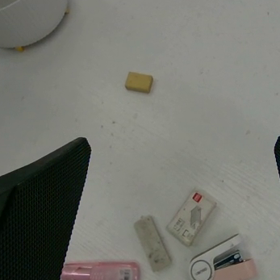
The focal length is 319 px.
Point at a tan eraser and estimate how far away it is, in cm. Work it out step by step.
Position in the image: (139, 81)
Edge pixels: (125, 80), (152, 84)
Size in pixels = √((152 - 125)² + (84 - 80)²) = 27 px
Actual size ≈ 3.6 cm
Distance from the camera = focal length · actual size / size in pixels = 319 · 3.6 / 27 = 42.5 cm
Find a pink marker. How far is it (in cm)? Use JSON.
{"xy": [100, 274], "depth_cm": 33.0}
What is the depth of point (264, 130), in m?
0.392
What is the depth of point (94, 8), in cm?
48.5
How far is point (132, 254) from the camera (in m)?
0.344
